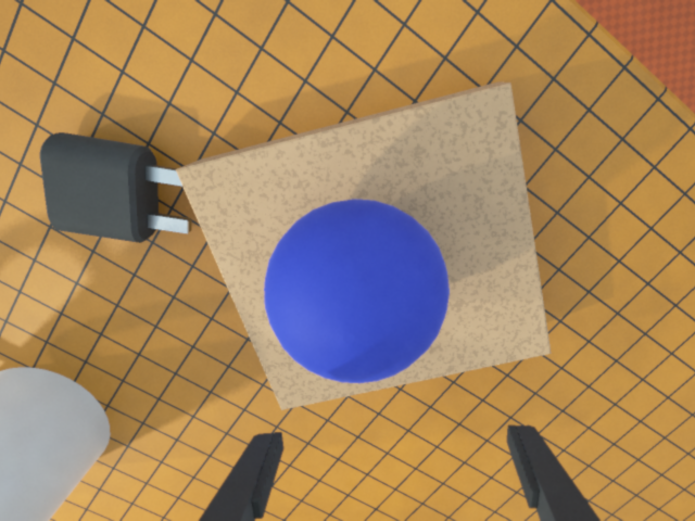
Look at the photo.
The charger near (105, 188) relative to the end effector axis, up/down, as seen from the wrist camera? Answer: Roughly 6.5 cm up.
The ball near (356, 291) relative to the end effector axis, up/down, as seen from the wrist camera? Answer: Roughly 4.6 cm up.
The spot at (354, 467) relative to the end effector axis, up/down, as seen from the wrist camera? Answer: Roughly 11.4 cm down.
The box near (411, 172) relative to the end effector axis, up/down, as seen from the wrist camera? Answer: Roughly 7.2 cm up.
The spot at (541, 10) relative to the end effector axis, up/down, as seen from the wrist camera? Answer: Roughly 13.4 cm up.
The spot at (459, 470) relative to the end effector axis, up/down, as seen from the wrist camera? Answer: Roughly 11.7 cm down.
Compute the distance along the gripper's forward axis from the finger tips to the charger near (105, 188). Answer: Something like 7.7 cm.
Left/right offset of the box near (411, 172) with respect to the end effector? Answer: My estimate is 0.8 cm to the right.
